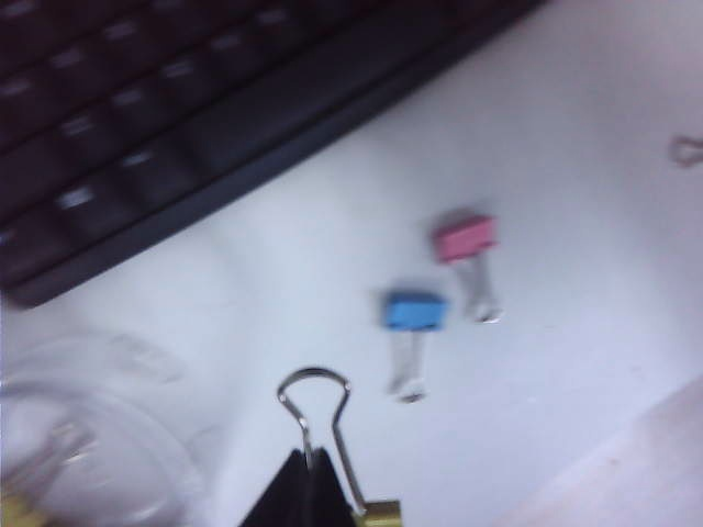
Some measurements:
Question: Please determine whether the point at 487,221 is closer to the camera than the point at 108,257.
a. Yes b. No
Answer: b

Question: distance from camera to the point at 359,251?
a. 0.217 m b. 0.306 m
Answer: a

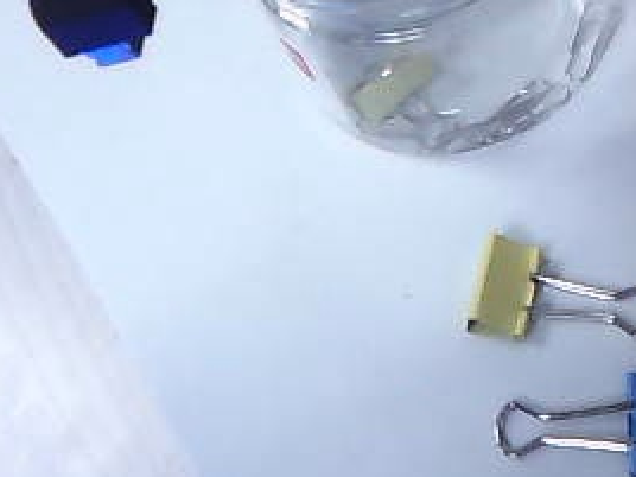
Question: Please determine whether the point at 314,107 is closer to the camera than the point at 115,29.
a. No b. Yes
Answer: a

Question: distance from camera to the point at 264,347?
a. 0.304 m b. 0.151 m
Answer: a

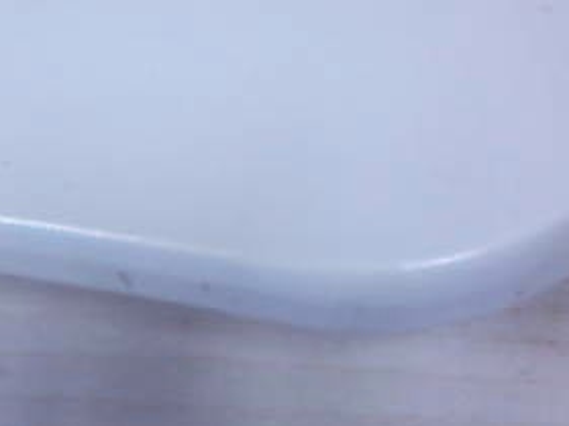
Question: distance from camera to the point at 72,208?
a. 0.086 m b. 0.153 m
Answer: b

